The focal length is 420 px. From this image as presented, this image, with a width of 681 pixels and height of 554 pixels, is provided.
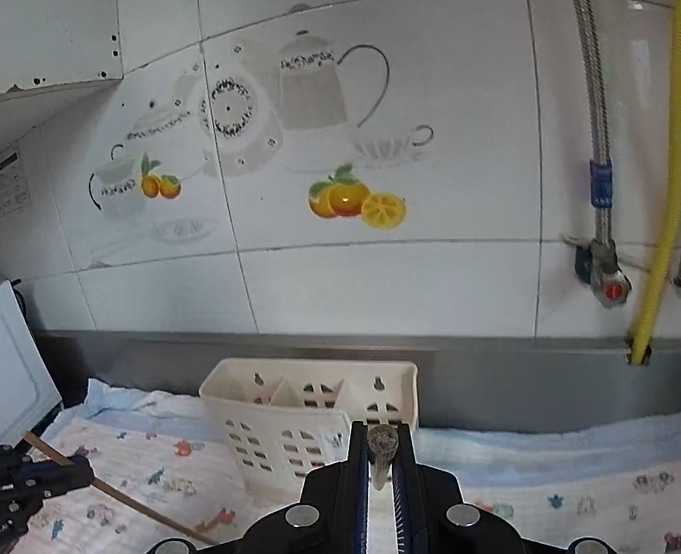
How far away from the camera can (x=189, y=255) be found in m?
0.501

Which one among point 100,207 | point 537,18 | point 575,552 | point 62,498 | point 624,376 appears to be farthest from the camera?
point 100,207

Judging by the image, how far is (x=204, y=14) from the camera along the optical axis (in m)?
0.377

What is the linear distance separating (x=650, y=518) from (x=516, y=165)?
0.367m

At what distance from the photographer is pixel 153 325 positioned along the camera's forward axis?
1.871 ft

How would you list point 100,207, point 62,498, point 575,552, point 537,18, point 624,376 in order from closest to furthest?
point 575,552
point 537,18
point 624,376
point 62,498
point 100,207

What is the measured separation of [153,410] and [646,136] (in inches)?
27.61

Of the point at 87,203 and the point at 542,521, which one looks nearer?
the point at 542,521

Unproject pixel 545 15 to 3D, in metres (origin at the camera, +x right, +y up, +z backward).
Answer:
(0.176, 0.244, -0.292)

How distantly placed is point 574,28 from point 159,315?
1.989 ft

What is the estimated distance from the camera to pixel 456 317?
17.02 inches

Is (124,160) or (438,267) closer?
(438,267)

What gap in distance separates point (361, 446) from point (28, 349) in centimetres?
71.2

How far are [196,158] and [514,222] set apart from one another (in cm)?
34.8

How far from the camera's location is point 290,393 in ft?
1.286

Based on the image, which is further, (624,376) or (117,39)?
(117,39)

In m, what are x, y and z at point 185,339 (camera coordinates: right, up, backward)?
(-0.210, -0.079, -0.533)

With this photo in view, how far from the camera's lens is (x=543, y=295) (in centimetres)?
39.3

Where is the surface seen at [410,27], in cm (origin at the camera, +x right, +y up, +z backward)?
(5.9, 23.3, -33.4)

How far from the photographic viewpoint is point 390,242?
422 millimetres

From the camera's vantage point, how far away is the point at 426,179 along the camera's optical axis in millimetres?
387

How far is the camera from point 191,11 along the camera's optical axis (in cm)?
37.9

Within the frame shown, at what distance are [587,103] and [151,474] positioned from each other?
0.632m
